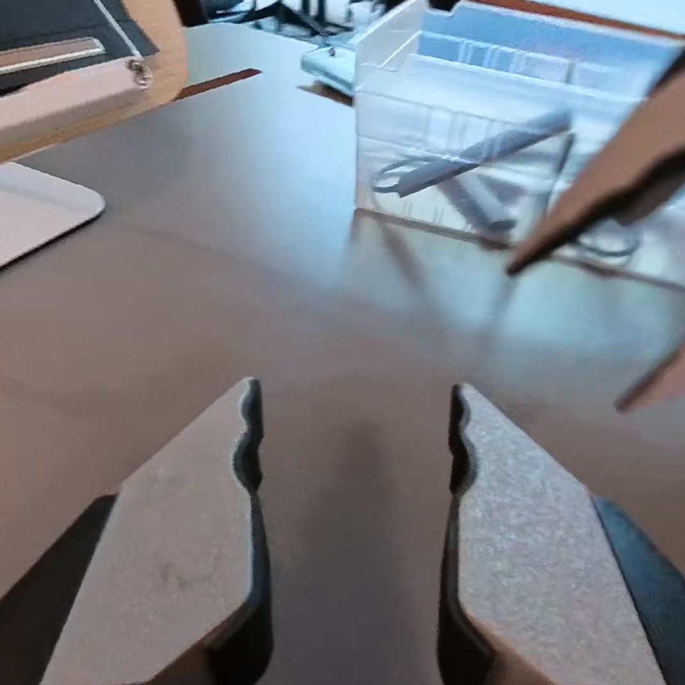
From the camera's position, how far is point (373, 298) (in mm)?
324

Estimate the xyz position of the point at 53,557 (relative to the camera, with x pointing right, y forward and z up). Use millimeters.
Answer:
(-45, 76, -34)

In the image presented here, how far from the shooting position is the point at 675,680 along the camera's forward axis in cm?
5.5

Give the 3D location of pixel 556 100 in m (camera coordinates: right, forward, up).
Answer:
(0.124, 0.322, 0.134)

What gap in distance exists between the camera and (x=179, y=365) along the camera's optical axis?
0.859ft

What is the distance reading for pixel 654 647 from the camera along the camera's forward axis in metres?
0.06

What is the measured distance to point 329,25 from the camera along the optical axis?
4.35 meters

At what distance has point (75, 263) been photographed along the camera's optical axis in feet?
1.06

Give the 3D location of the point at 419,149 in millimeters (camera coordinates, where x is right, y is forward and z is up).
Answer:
(52, 369, 122)

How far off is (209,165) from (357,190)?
0.13m

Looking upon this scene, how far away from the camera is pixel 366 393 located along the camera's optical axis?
25.7cm

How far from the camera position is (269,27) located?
4.10 m

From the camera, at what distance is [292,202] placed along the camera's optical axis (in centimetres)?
41.1
